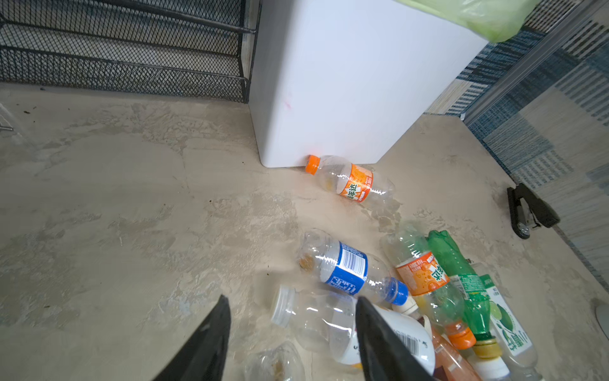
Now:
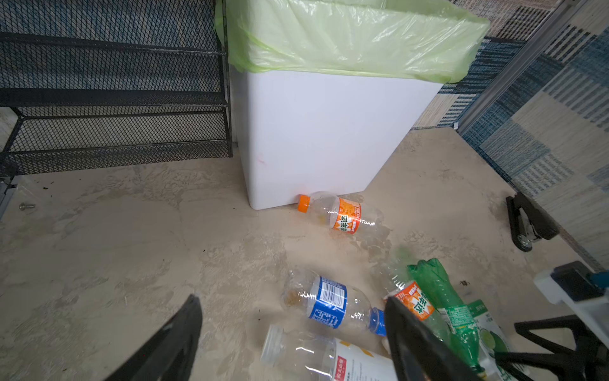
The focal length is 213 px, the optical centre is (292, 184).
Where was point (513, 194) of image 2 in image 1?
[514, 186]
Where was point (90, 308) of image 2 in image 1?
[79, 245]
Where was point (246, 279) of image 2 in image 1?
[255, 234]
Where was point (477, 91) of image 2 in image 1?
[489, 82]
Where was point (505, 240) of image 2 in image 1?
[505, 227]
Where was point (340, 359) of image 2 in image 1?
hidden
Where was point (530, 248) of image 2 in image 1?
[528, 235]
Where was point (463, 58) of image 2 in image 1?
[520, 9]
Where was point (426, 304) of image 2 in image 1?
[443, 272]
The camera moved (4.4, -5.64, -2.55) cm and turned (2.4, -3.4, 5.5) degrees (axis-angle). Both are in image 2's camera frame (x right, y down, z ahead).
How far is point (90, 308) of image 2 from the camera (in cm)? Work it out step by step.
Same point in image 1: (79, 245)
Lens distortion: small, but non-square pixels can throw off triangulation
Depth ≈ 28.9 cm
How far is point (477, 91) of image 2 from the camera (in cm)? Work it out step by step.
Same point in image 1: (489, 82)
Lens distortion: small, but non-square pixels can throw off triangulation
Depth ≈ 65.8 cm
